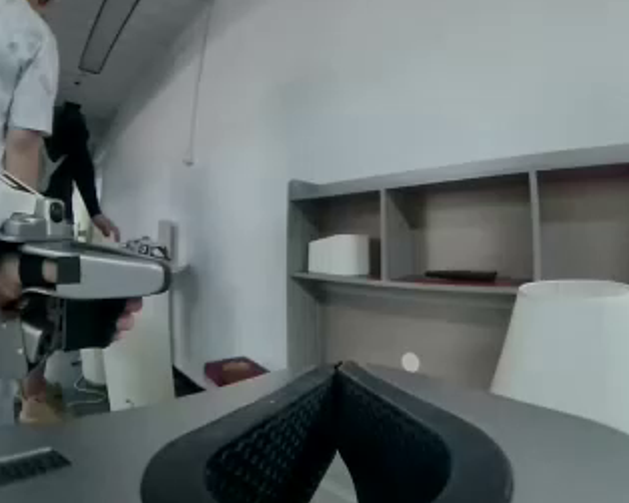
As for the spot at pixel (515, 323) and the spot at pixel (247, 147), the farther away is the spot at pixel (247, 147).
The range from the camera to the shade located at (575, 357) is 24.4cm.
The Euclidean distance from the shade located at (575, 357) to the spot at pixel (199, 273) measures 156.1cm.
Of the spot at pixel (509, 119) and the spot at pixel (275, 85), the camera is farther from the spot at pixel (275, 85).
